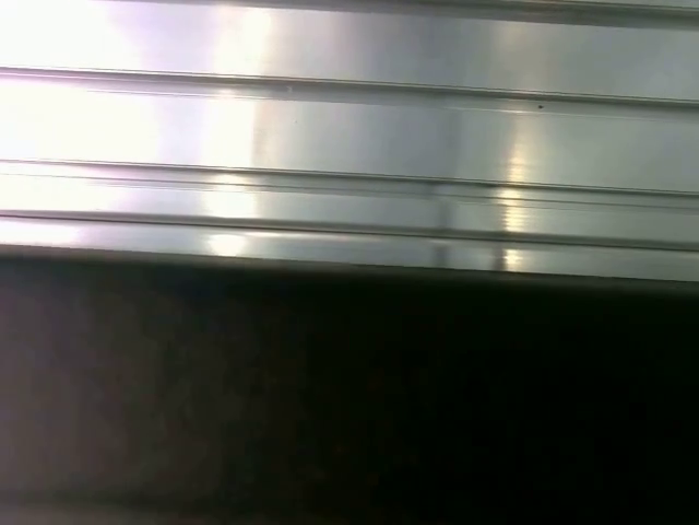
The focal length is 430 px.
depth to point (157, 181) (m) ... 0.191
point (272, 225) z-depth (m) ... 0.194
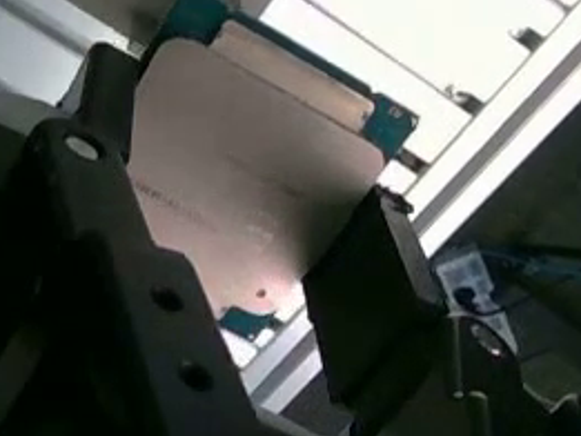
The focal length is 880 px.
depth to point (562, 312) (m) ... 1.513
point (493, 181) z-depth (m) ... 0.455
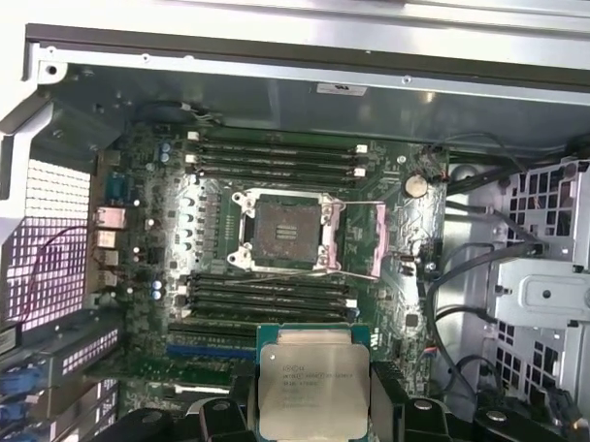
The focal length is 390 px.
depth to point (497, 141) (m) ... 0.325
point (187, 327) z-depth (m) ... 0.349
